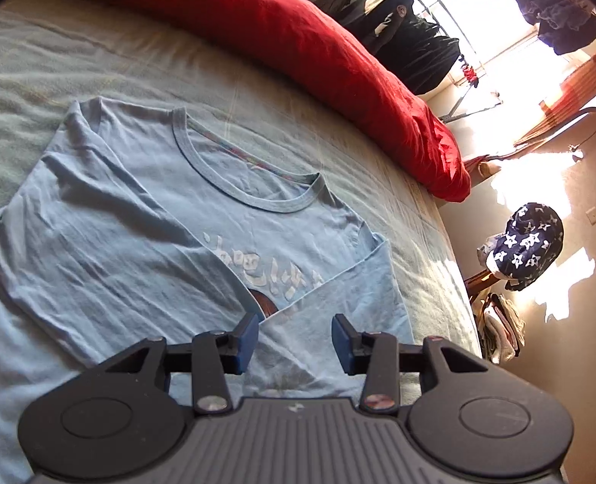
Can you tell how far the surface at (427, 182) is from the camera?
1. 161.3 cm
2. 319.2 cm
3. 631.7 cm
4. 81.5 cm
4. 81.5 cm
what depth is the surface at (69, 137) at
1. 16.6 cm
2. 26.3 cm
1. 16.6 cm
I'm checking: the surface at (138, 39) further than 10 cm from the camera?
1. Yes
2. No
1. Yes
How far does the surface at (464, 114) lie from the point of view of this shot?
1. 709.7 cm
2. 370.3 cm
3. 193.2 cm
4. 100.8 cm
3. 193.2 cm
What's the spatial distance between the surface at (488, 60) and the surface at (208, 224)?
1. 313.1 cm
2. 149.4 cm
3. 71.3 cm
1. 313.1 cm
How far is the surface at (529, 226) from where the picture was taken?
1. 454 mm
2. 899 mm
2. 899 mm
